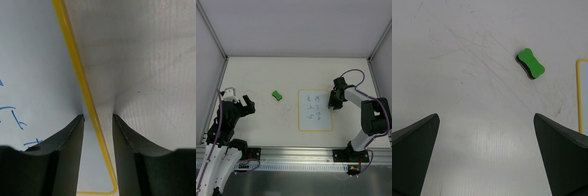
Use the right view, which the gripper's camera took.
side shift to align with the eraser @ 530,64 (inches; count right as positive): 4.0
